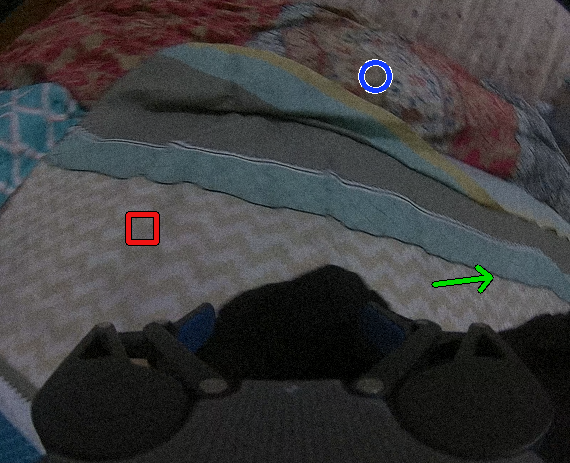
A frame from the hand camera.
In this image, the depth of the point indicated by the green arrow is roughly 288 millimeters.
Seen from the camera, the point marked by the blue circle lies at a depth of 389 millimeters.
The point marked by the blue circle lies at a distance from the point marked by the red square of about 443 millimeters.
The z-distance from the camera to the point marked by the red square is 236 millimeters.
